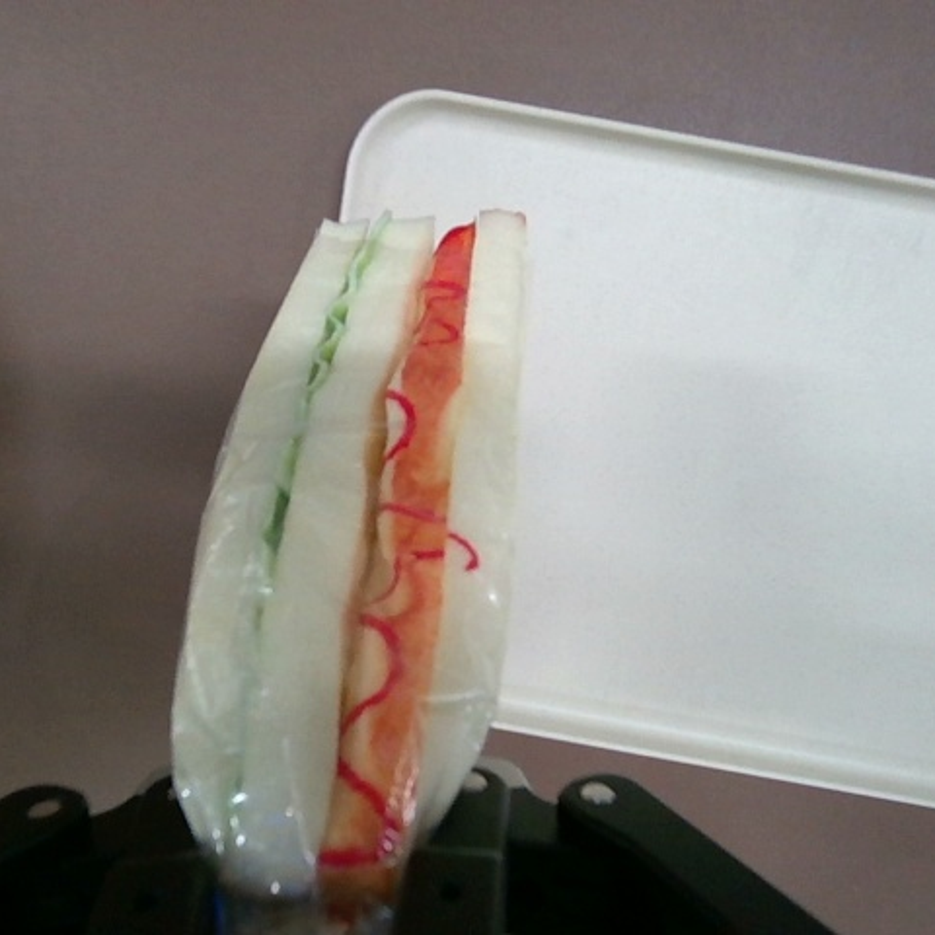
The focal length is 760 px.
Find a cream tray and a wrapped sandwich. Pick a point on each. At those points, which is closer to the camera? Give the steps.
Cream tray: pixel (782, 448), depth ≈ 32.6 cm
Wrapped sandwich: pixel (365, 565), depth ≈ 11.7 cm
Compare the depths: 11.7 < 32.6
Closer to the camera: wrapped sandwich
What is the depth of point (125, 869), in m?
0.09
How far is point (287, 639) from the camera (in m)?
0.11
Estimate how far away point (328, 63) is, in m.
0.30
